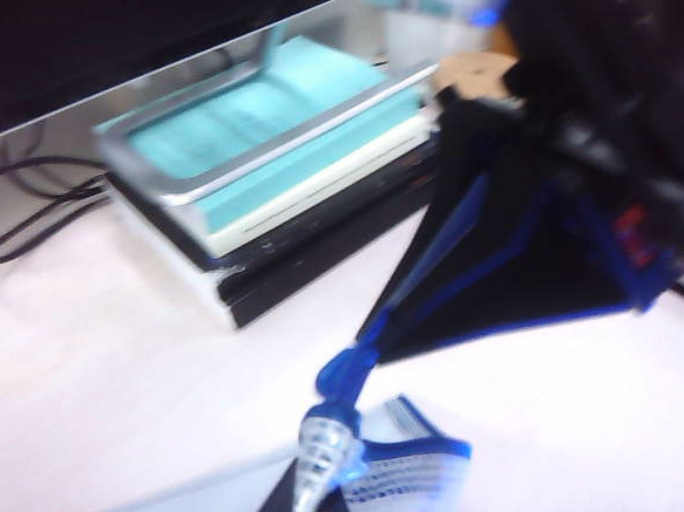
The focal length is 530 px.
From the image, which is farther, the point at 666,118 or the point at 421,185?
the point at 421,185

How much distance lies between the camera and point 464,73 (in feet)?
1.863

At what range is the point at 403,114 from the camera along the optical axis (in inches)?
20.31

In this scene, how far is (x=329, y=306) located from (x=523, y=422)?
0.588 ft

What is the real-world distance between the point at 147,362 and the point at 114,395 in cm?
3.3

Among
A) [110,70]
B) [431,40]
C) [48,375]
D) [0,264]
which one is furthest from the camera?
[431,40]

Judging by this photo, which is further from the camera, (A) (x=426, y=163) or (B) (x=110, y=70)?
(A) (x=426, y=163)

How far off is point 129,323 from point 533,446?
332mm

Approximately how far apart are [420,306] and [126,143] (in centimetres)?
37.8

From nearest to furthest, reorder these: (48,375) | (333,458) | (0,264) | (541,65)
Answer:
(333,458) < (541,65) < (48,375) < (0,264)

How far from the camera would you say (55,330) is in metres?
0.458

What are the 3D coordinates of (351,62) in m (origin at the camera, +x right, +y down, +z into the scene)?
(0.010, -0.202, 0.560)

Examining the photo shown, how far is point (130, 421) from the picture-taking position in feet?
1.286

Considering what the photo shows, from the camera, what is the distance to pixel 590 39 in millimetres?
133

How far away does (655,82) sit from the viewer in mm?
136

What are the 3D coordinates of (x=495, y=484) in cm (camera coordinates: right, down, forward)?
(9.9, 14.7, 33.9)

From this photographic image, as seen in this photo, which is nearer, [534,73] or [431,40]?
[534,73]

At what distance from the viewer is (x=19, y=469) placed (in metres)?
0.372

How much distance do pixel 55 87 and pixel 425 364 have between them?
1.053 feet

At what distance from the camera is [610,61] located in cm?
13.5

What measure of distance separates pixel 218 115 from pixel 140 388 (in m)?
0.250

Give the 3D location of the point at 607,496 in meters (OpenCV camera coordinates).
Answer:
(0.167, 0.151, 0.329)

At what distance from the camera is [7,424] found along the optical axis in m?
0.397
